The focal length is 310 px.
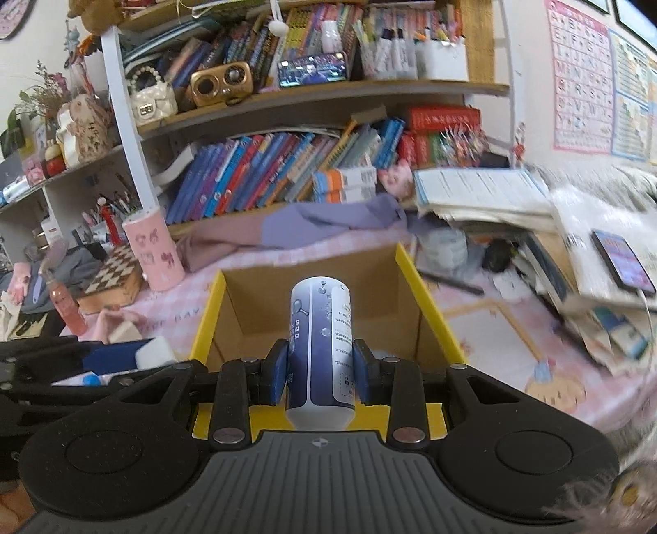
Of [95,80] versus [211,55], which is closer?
[211,55]

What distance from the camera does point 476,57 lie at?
1.758 ft

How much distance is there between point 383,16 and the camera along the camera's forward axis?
1.740 ft

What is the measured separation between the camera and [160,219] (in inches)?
20.93

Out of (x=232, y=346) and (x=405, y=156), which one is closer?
(x=232, y=346)

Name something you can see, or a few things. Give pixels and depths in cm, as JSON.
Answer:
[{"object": "blue-and-white cylindrical bottle", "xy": [321, 349], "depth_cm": 12.6}, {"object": "yellow cardboard box", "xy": [427, 304], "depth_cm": 28.7}]

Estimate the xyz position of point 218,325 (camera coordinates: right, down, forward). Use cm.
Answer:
(-11.5, 6.0, 34.0)

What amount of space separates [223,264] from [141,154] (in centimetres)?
33.1

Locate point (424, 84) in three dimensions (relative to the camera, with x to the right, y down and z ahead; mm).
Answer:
(234, -417, 552)

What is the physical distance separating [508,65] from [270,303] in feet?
2.509

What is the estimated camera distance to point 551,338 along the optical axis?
338 millimetres

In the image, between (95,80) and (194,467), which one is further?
(95,80)

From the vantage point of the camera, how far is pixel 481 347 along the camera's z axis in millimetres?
358

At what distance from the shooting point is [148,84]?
53.3cm

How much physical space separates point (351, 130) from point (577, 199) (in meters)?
0.531

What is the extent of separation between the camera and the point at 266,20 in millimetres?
520

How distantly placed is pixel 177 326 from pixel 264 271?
0.217 m

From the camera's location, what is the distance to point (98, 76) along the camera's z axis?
23.60 inches
